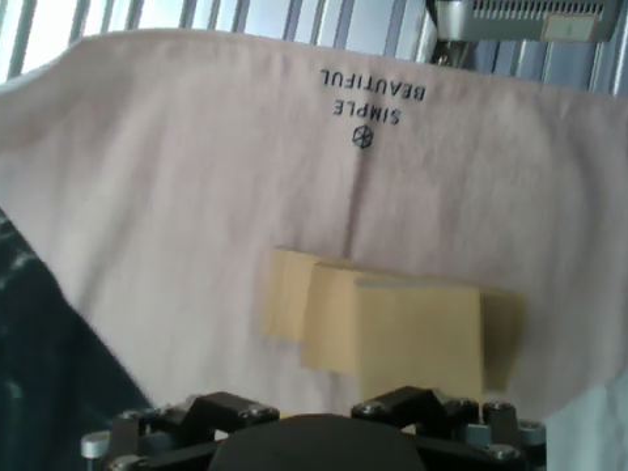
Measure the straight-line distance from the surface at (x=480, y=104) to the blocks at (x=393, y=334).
24.1 centimetres
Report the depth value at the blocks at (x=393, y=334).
29.7 centimetres
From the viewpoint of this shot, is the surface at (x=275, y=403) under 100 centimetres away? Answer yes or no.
yes
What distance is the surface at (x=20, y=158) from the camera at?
45.1 centimetres
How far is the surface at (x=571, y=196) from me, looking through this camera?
46.4 centimetres
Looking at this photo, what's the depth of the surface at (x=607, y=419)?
46.6 centimetres
